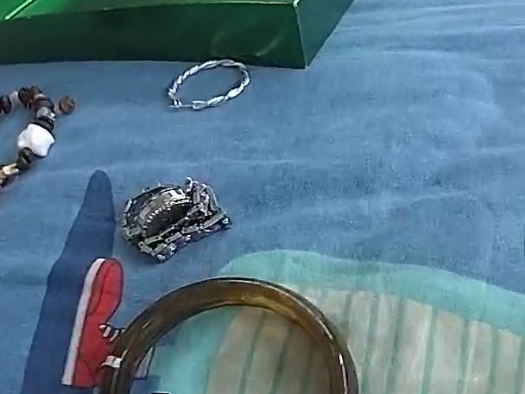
If this photo were rotated 180 degrees, which side would the dark metal trinket at (165, 219) be on, left or right?
right
If this photo were flipped vertically, which side would the dark metal trinket at (165, 219) be on, left or right?
left
